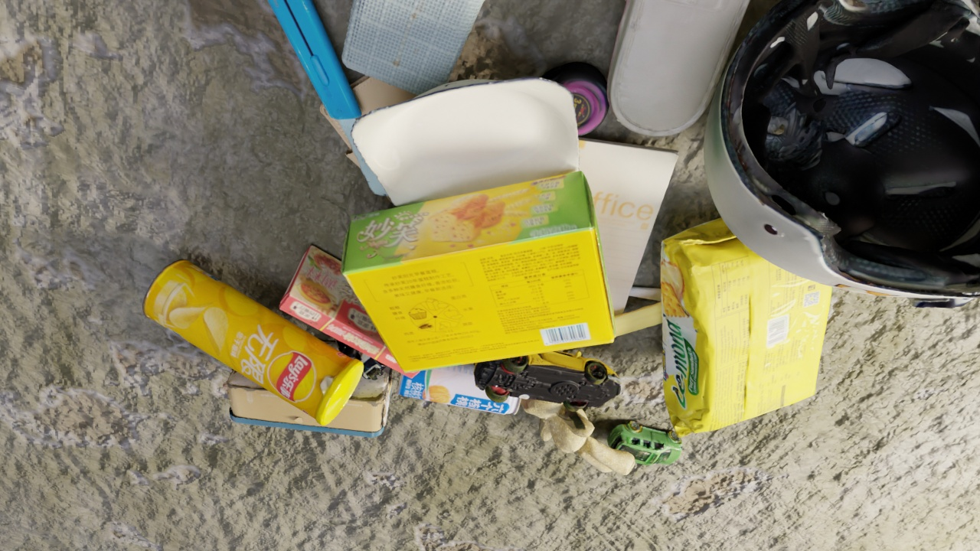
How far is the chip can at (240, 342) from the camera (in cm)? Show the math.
Edges: (156, 278), (350, 399)
True size parallel to the image plane ~ 22.6 cm
Size in pixels = sqrt((350 - 156)**2 + (399 - 278)**2) = 229 px
Focal length ~ 700 px
Depth = focal length * true size / size in pixels = 700 * 22.6 / 229 = 69.1 cm
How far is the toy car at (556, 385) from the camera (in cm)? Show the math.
Edges: (473, 380), (618, 380)
True size parallel to the image plane ~ 14.8 cm
Size in pixels = 618 - 473 = 145 px
Depth = focal length * true size / size in pixels = 700 * 14.8 / 145 = 71.4 cm
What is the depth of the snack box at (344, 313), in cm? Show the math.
Edges: (281, 301), (416, 373)
True size parallel to the image plane ~ 15.5 cm
Size in pixels = sqrt((416 - 281)**2 + (373 - 301)**2) = 153 px
Depth = focal length * true size / size in pixels = 700 * 15.5 / 153 = 70.9 cm
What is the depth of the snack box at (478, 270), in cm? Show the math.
Edges: (348, 284), (599, 241)
True size parallel to the image plane ~ 22.5 cm
Size in pixels = sqrt((599 - 348)**2 + (284 - 241)**2) = 255 px
Depth = focal length * true size / size in pixels = 700 * 22.5 / 255 = 61.8 cm
